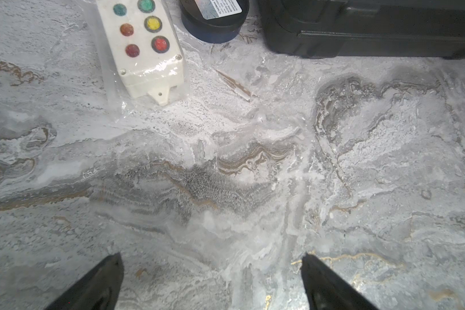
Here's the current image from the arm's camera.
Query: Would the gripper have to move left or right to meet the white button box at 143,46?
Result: left
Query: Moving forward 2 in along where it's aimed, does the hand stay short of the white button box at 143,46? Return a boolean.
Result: true
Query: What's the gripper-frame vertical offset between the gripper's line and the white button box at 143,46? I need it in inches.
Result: up: 3.7
